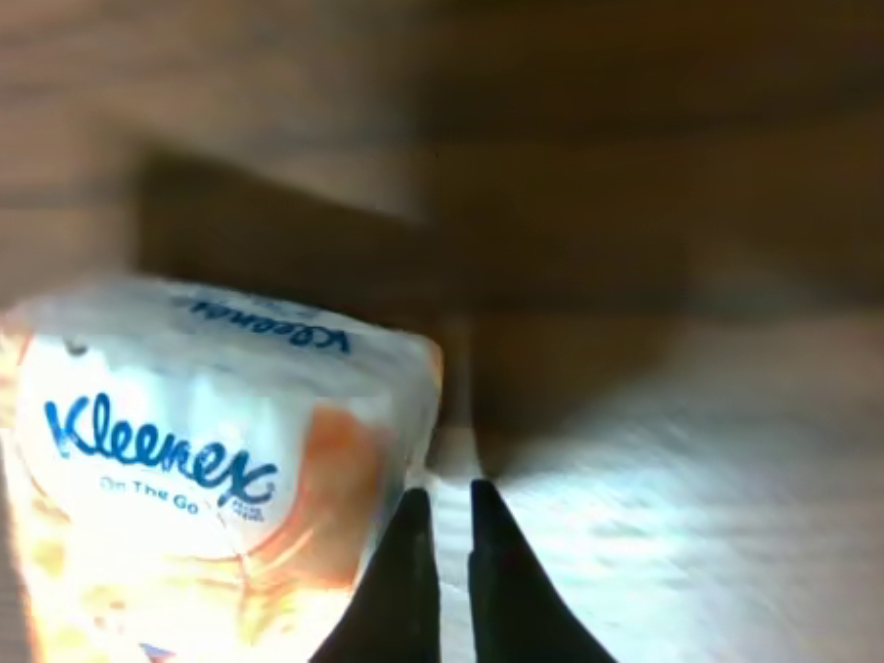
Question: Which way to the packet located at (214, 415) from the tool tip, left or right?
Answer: left

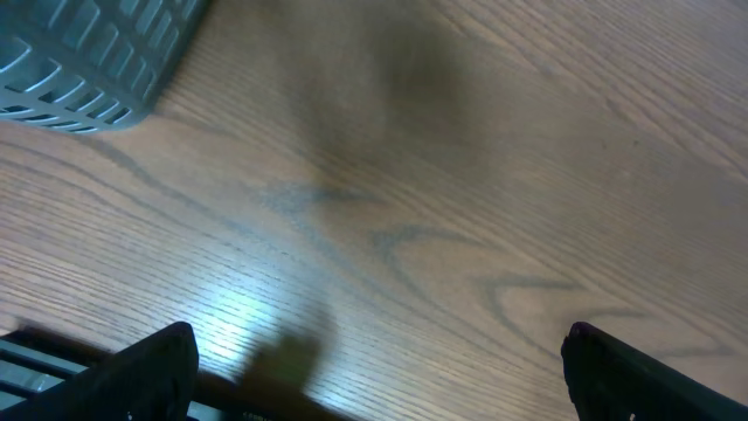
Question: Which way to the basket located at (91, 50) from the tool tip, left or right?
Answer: left

